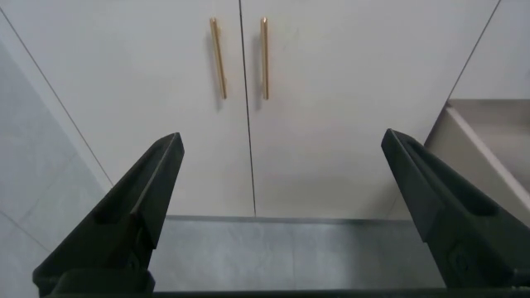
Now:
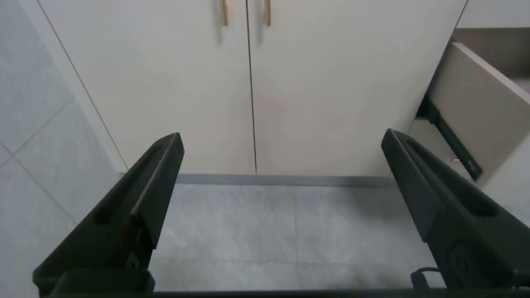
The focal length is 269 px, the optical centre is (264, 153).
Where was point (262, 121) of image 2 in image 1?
[261, 173]
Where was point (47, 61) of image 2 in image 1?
[50, 125]
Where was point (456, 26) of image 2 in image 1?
[450, 97]
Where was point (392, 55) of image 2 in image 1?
[388, 120]
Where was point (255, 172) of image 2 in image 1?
[254, 214]
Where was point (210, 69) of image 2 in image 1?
[210, 131]
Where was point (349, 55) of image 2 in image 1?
[345, 120]
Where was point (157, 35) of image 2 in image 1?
[158, 102]
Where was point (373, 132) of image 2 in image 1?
[369, 183]
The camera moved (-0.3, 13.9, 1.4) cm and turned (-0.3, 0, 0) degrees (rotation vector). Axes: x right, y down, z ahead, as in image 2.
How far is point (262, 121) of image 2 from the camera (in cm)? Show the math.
Same point in image 1: (261, 173)
Lens distortion: small
Without the rotation = (261, 173) rotated by (0.3, 0, 0) degrees = (261, 172)
Parallax in y = 172 - 121 = 51 px
Pixels from centre = 172 - 153 = 19 px
Depth = (focal length × move down - pixels from centre × move ahead) / parallax = (269 × 13.9 - 19 × 1.4) / 51 = (3739.1 - 26.6) / 51 = 3712.5 / 51 = 72.8 cm
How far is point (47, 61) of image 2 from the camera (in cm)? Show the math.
Same point in image 1: (50, 125)
Lens distortion: small
Without the rotation = (50, 125) rotated by (0.3, 0, 0) degrees = (50, 124)
Parallax in y = 124 - 61 = 63 px
Pixels from centre = 124 - 153 = -29 px
Depth = (focal length × move down - pixels from centre × move ahead) / parallax = (269 × 13.9 - (-29) × 1.4) / 63 = (3739.1 - (-40.6)) / 63 = 3779.7 / 63 = 60.0 cm
